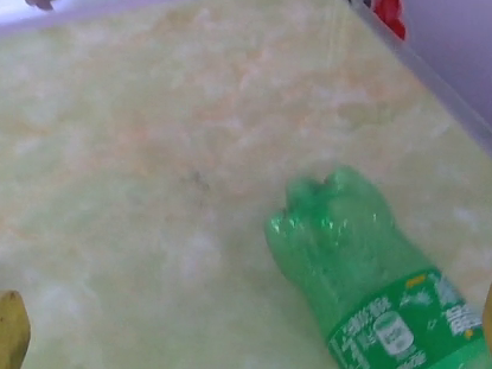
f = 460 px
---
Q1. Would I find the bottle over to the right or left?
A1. Right.

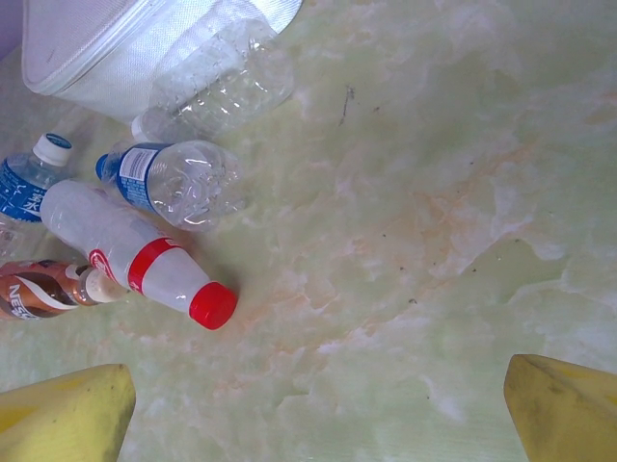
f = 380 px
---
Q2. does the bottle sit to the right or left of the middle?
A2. Left.

